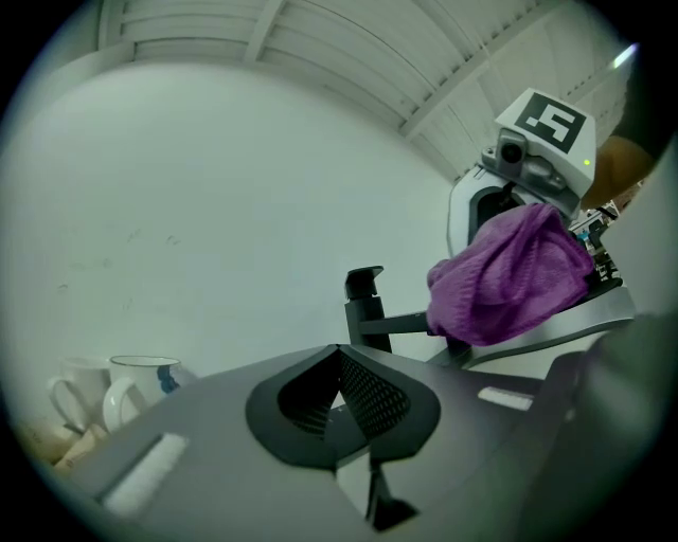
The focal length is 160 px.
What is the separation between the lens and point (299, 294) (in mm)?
241

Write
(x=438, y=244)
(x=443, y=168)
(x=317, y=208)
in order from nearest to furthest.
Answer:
(x=317, y=208) < (x=438, y=244) < (x=443, y=168)

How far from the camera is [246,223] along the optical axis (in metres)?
0.236

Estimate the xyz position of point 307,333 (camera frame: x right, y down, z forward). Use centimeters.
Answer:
(-4.7, 9.7, 22.5)

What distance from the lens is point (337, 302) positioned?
0.886 feet

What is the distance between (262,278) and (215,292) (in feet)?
0.221

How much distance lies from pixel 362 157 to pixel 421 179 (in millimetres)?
580

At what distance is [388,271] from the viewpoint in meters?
0.369

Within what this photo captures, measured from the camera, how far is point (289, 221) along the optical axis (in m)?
0.280

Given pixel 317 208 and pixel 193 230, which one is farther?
pixel 317 208

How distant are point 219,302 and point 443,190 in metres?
1.719

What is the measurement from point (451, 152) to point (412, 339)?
3.243 meters

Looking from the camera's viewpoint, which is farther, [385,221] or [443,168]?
[443,168]

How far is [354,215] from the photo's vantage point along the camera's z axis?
1.254 feet

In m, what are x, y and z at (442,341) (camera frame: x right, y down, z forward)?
(0.301, 0.213, 0.395)

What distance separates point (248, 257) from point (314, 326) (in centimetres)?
14.4

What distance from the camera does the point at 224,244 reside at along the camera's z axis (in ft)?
0.678

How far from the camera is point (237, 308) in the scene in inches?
7.45

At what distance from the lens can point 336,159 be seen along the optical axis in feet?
1.488

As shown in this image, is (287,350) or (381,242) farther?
(381,242)

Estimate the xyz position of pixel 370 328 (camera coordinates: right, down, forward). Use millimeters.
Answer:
(35, 67, 171)

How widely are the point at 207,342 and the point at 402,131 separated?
2596mm

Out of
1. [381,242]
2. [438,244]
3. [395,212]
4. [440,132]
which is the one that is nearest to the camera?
[381,242]
